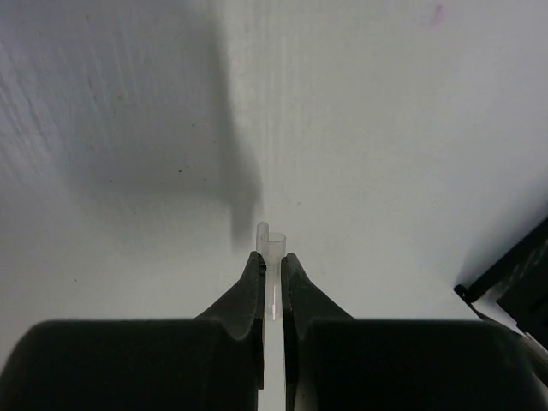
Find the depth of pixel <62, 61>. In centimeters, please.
11.1 centimeters from the camera.

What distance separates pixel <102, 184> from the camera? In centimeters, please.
Pixel <102, 184> sits about 14.0 centimeters away.

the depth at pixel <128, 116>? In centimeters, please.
Depth: 12.8 centimeters.

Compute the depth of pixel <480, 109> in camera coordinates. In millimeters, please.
Roughly 182 millimeters from the viewpoint.

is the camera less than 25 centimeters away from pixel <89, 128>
Yes.

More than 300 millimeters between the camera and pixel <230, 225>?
No.

